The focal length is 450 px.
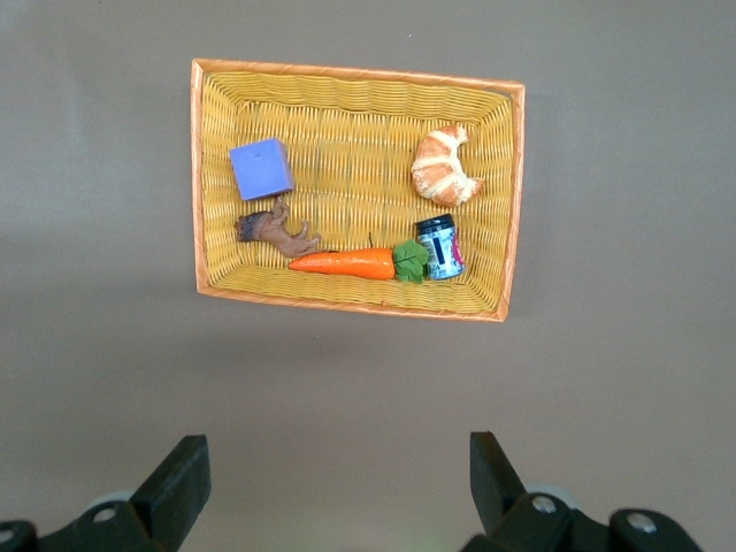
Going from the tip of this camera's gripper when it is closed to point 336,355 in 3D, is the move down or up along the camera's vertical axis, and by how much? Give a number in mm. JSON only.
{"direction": "down", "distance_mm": 52}

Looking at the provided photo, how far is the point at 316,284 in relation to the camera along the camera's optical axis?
0.588 meters

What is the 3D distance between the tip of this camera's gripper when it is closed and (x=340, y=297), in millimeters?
410

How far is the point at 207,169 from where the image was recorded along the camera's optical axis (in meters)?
0.556

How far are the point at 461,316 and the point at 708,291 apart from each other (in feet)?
1.156

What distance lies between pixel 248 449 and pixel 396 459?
0.718ft

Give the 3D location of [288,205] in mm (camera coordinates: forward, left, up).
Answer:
(607, 113, 99)

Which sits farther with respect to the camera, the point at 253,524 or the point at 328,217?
the point at 253,524

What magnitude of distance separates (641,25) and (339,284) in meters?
0.507

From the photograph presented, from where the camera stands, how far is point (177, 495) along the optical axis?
12.4 cm

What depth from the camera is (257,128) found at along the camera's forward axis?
0.593 metres

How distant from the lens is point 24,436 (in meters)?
0.672

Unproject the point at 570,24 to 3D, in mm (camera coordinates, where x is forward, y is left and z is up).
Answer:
(563, -256, 324)

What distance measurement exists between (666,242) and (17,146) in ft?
2.955

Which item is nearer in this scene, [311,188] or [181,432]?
[311,188]

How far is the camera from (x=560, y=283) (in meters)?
0.610

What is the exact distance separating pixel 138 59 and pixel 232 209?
0.237 m

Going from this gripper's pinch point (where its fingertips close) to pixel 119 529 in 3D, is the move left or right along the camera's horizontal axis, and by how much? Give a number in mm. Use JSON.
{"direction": "left", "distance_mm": 45}

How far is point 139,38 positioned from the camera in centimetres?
58.8

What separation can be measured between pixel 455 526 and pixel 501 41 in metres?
0.686

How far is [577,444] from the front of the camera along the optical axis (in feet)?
2.106

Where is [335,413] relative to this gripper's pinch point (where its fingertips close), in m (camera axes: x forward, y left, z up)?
(0.483, 0.041, -0.138)

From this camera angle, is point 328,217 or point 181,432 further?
point 181,432

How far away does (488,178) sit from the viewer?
0.574 metres

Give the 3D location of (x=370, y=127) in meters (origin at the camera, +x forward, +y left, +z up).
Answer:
(0.589, 0.000, 0.200)
